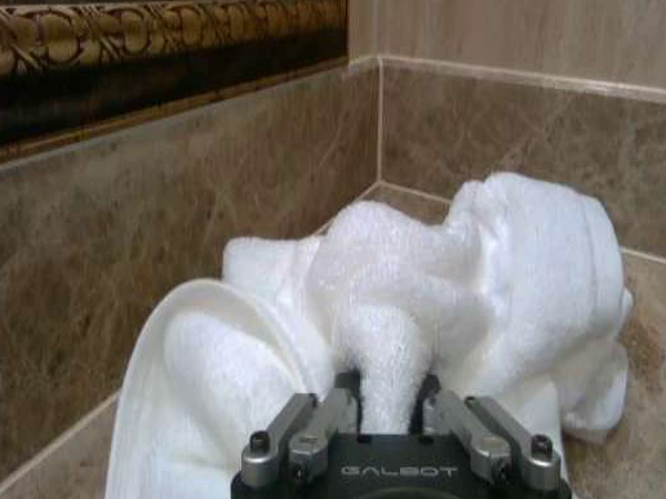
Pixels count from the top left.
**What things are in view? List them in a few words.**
White towel, gripper, brown tiles, decorative gold trim

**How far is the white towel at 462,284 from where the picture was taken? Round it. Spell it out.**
Eight inches.

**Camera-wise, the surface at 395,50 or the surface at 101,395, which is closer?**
The surface at 101,395.

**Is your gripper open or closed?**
Your gripper is partly open, with its fingers on either side of a fold of white cloth.

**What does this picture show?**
A black and grey gripper is at a crumpled white towel on a surface beside brown marbled tile walls, one of which has an ornate gold and dark trim.

